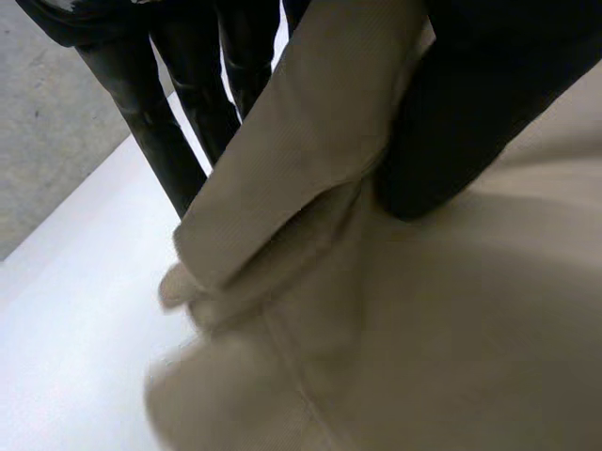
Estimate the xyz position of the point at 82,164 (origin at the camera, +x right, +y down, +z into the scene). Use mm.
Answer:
(-326, -95, 543)

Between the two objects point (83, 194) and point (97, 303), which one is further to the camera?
point (83, 194)

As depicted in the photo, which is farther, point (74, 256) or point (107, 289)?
point (74, 256)

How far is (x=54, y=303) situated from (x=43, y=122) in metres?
0.295

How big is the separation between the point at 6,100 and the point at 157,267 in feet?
1.235

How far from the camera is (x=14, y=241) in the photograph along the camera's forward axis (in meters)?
0.517

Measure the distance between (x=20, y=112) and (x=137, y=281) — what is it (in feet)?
1.196

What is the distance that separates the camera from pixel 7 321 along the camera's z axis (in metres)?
0.371

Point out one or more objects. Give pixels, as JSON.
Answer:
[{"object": "cloth", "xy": [311, 160]}]

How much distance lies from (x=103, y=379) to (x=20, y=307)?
20.7 centimetres

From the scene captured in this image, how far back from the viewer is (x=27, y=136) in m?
0.495

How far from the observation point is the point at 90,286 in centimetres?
32.4

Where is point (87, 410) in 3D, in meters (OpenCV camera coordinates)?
(-0.138, 0.117, 0.235)

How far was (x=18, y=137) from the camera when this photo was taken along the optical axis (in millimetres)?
489

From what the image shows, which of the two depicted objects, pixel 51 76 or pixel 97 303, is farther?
pixel 51 76

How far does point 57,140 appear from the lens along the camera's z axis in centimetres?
51.6

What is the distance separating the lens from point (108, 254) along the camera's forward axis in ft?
1.128

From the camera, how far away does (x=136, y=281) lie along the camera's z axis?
293 millimetres
